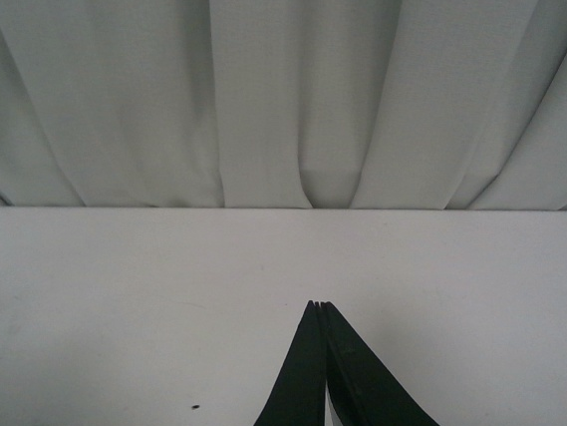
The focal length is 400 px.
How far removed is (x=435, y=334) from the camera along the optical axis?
0.29 m

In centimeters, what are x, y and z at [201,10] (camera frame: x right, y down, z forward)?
(-5.2, -12.8, 25.0)

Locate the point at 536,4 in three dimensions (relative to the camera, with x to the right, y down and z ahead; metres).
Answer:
(0.145, -0.120, 0.233)

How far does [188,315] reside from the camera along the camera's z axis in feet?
0.99

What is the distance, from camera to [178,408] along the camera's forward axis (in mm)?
243

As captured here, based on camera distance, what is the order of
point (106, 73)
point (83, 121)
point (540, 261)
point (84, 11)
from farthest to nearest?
1. point (540, 261)
2. point (83, 121)
3. point (106, 73)
4. point (84, 11)

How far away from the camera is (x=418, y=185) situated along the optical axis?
0.35m

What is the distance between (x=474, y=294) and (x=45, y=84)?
361 mm

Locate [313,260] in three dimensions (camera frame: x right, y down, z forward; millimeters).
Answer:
(26, 42, 347)

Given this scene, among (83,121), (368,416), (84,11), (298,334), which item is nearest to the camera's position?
(368,416)

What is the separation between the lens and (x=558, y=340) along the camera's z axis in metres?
0.29

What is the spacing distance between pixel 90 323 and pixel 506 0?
34.7cm

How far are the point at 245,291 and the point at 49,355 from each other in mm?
148

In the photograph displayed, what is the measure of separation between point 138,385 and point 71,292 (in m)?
0.11

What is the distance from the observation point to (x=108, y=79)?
27.5cm

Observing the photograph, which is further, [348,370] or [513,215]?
[513,215]

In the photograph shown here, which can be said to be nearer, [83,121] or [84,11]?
[84,11]

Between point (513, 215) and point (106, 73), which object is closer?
point (106, 73)

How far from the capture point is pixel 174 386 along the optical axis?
25.5 cm

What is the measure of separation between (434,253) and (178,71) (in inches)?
10.22

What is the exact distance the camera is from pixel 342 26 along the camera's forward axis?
258 millimetres

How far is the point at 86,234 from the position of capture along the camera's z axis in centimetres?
36.7

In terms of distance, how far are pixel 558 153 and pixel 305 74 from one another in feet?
0.71
